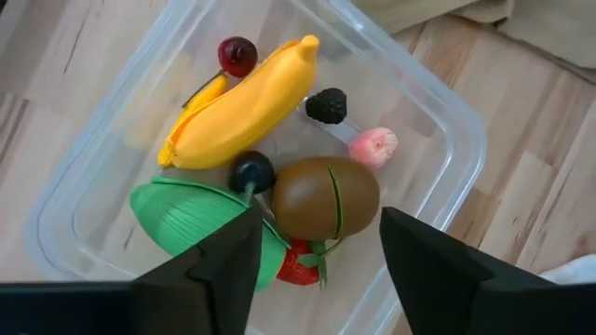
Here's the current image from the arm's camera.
what is distance of the yellow banana @ (224, 127) to the camera Answer: about 6.4 inches
Estimate the yellow banana @ (224, 127)'s real width, not how big it looks in the image. Answer: about 1.2 inches
